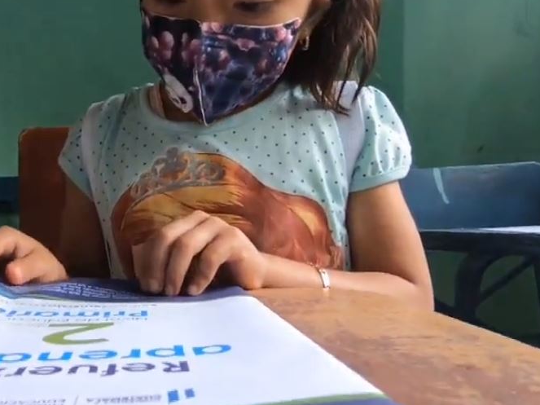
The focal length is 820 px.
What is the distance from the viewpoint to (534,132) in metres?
2.16

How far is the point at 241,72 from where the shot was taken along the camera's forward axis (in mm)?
834

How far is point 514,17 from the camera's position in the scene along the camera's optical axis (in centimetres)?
222

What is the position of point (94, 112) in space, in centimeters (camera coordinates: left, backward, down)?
(22, -102, -11)

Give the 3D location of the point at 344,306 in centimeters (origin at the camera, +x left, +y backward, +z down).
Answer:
(-5, -51, 6)

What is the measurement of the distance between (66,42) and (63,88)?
0.18 m

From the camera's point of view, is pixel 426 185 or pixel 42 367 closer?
pixel 42 367

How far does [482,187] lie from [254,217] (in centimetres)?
110

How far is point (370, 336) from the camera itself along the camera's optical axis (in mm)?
394

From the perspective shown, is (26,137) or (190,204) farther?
(26,137)

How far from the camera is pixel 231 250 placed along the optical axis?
22.2 inches

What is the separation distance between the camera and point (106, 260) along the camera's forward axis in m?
0.96

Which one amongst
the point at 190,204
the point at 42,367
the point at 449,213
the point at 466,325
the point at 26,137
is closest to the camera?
the point at 42,367

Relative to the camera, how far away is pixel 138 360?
31cm

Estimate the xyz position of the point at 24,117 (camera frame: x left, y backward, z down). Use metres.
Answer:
(0.96, -3.20, -0.33)

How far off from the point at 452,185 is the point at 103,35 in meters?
1.83

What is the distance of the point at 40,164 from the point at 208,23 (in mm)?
598

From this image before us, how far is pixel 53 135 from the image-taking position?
4.22 ft

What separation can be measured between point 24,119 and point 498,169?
6.60 ft

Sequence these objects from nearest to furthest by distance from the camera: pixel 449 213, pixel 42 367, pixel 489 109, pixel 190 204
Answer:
pixel 42 367, pixel 190 204, pixel 449 213, pixel 489 109

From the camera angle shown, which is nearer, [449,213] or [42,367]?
[42,367]

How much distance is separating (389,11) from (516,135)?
0.63 meters

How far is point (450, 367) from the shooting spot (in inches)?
12.8
